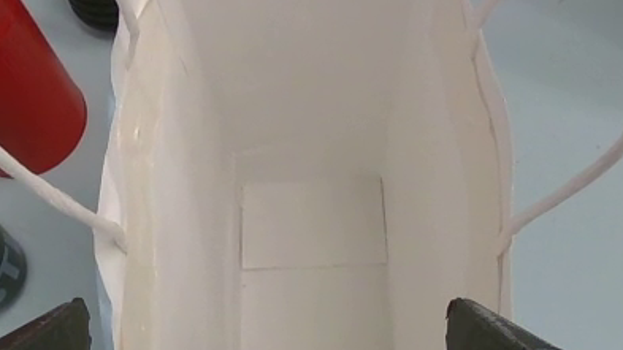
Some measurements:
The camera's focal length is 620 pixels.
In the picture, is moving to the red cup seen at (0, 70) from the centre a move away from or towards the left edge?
towards
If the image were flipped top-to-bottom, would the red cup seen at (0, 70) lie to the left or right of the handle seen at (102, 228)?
left
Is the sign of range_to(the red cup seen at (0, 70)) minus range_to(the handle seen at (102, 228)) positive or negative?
positive
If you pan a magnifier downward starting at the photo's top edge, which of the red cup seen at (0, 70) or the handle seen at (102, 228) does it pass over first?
the red cup
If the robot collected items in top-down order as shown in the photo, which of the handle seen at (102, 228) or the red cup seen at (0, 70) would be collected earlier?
the red cup
